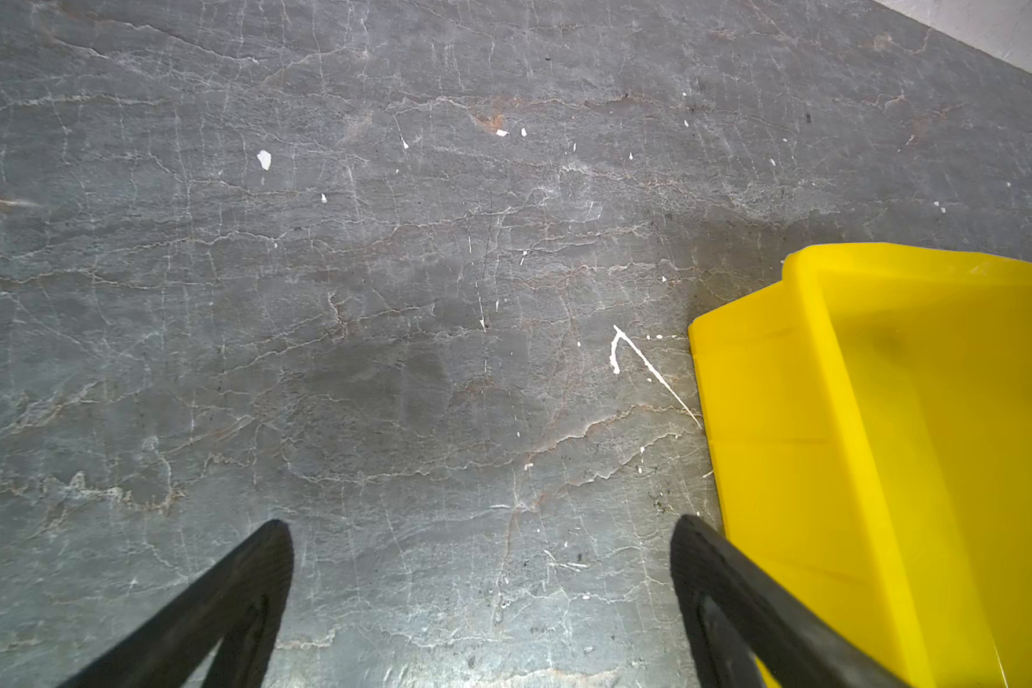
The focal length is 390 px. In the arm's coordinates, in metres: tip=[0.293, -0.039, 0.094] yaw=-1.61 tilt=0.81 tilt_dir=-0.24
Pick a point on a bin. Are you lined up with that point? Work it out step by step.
Bin: at (890, 443)
Where the gripper would land if it went straight down: (439, 515)
Error right in the image ~ 0.271 m
Error up in the image ~ 0.031 m
Image right, in the arm's axes = (cos(yaw), sin(yaw)) = (cos(-1.61), sin(-1.61)) = (-0.039, -0.999)
Image up, in the arm's axes = (-sin(yaw), cos(yaw)) = (0.999, -0.039)
Move = error right * image right + error up * image up = 0.271 * (-0.039, -0.999) + 0.031 * (0.999, -0.039) = (0.020, -0.272) m
New position = tip + move = (0.293, -0.039) + (0.020, -0.272) = (0.313, -0.311) m
Distance to move = sqrt(0.020**2 + (-0.272)**2) = 0.273 m
Lined up (within 0.02 m)? 0.273 >= 0.02, so no
